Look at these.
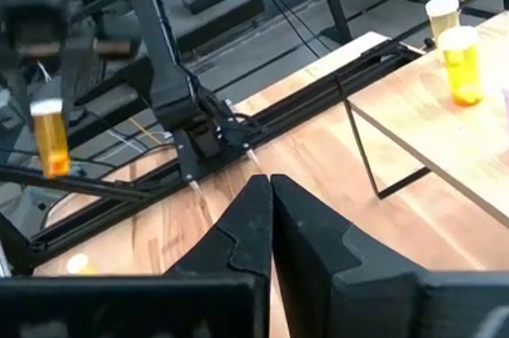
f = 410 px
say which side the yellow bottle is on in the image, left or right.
right

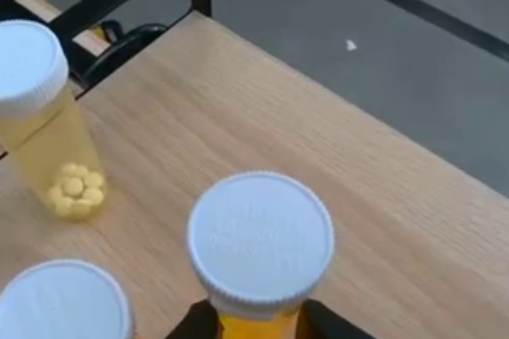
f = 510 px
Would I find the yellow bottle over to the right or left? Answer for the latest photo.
left

